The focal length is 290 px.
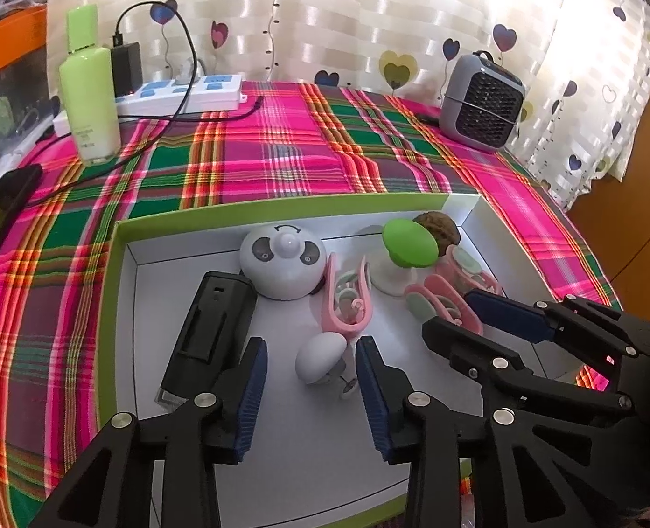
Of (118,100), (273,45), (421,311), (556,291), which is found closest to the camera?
(421,311)

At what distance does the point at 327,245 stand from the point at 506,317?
0.113m

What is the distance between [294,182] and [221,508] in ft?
0.679

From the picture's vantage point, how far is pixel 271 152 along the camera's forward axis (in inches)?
8.99

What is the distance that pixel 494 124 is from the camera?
0.313 m

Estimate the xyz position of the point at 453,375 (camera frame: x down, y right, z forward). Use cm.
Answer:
(6.0, 7.1, 13.7)

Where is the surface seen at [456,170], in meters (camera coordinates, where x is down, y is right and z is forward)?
(-0.104, 0.147, 0.286)

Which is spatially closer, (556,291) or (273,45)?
(556,291)

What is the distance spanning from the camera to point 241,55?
341 millimetres

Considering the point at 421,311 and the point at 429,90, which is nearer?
the point at 421,311

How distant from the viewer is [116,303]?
0.103m

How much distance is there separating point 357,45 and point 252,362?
488mm

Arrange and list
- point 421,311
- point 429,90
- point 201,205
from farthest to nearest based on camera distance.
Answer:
point 429,90 → point 201,205 → point 421,311

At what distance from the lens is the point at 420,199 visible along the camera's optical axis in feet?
0.571

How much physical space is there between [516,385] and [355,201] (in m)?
0.123

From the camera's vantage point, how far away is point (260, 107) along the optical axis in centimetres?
29.4

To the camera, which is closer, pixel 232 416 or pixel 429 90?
pixel 232 416

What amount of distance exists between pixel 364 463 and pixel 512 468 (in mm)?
76

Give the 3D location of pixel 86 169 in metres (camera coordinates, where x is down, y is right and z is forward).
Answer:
(-0.089, -0.216, 0.185)

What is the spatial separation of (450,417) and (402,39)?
534mm

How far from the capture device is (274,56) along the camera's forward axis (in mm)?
358

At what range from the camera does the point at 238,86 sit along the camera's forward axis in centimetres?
27.3

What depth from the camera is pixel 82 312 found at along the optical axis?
11.5 centimetres
